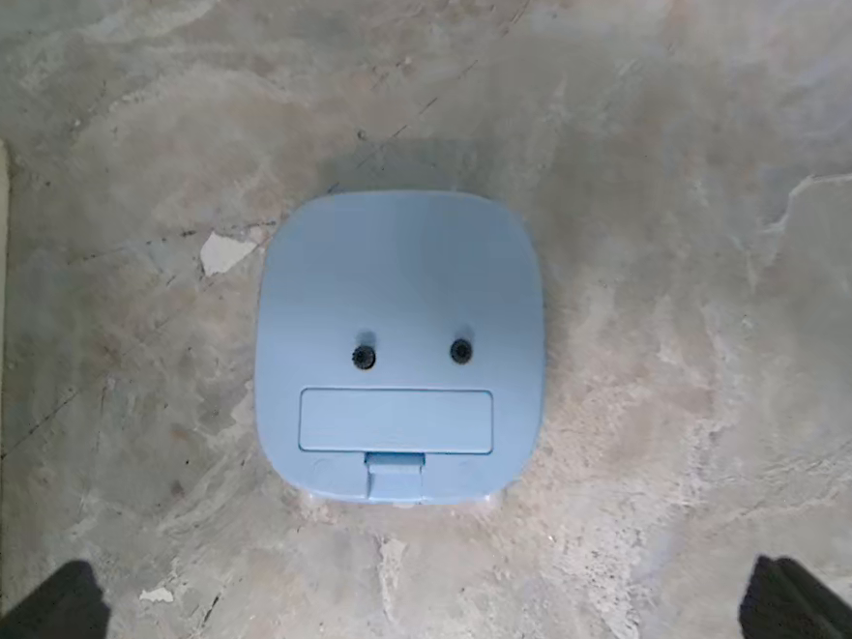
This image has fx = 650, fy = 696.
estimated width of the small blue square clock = 9.0 centimeters
